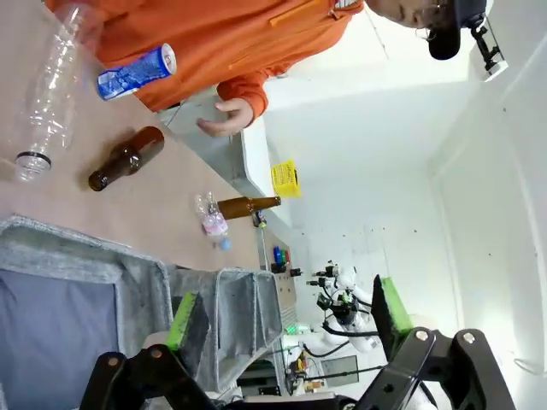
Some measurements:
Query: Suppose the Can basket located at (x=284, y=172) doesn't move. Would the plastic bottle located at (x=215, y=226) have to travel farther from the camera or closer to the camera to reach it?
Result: farther
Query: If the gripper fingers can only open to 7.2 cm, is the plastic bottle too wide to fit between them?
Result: No.
